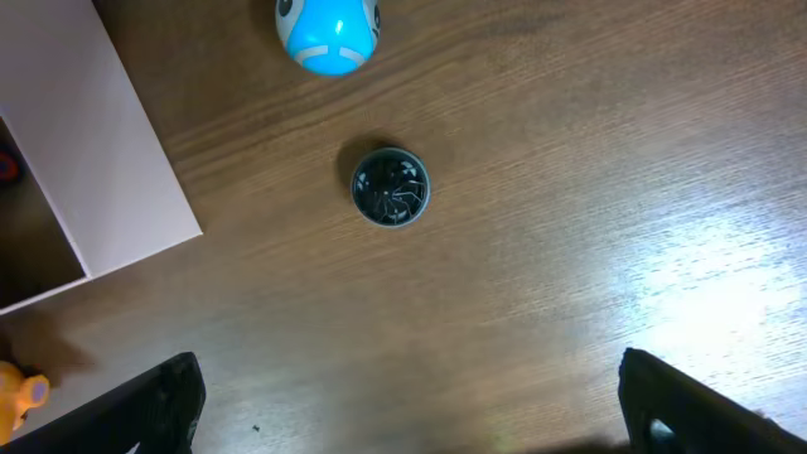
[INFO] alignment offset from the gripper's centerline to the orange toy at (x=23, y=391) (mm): 337 to the left, 214 down
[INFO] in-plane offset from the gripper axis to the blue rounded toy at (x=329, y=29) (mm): 39 to the left, 76 up
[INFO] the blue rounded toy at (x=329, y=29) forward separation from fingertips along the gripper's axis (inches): 7
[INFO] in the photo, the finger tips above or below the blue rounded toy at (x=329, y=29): below
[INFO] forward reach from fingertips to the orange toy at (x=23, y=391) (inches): 8
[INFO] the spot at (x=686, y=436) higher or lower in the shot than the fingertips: lower
